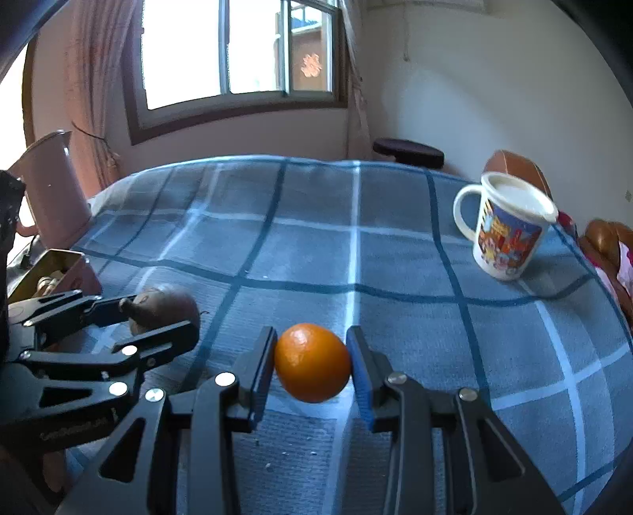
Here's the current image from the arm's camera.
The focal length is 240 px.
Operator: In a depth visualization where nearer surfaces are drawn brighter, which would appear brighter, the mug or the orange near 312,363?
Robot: the orange
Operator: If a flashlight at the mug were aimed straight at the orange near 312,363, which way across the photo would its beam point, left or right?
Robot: left
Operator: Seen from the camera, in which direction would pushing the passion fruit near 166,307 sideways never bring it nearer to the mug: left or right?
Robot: left
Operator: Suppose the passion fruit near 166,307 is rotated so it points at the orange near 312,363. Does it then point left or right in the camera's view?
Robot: right
